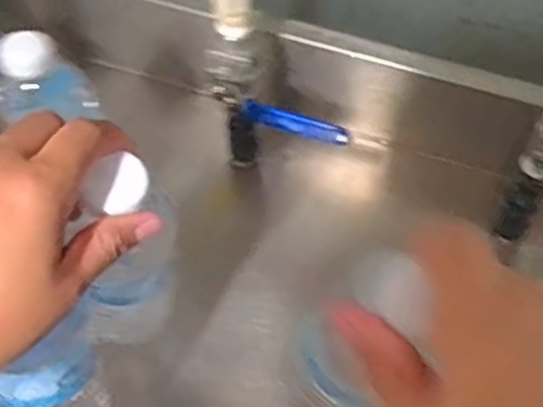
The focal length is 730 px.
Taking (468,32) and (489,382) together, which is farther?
(468,32)

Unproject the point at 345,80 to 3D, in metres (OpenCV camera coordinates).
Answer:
(0.073, -0.121, 0.712)

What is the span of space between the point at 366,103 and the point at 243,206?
0.168 m

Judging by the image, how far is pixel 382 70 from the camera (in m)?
0.715

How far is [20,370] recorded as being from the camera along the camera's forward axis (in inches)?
13.85

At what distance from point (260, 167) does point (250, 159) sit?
0.012 meters

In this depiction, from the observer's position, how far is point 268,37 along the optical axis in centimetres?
65.2

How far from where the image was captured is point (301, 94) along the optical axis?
28.07 inches

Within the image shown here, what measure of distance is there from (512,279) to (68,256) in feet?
0.586

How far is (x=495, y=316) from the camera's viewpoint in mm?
217

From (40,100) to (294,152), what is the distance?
0.755 ft

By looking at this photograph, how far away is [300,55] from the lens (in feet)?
2.228

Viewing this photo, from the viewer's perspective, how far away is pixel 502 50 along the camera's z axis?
686mm

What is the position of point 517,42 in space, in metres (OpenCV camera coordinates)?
(0.236, -0.154, 0.680)

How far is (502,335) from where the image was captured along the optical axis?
0.216 m

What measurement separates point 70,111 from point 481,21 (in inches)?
15.11

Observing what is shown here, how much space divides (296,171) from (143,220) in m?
0.338

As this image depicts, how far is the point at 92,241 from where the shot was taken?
0.314 metres

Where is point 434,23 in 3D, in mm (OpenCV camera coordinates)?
(155, -171, 681)

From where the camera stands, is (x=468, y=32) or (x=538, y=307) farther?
(x=468, y=32)
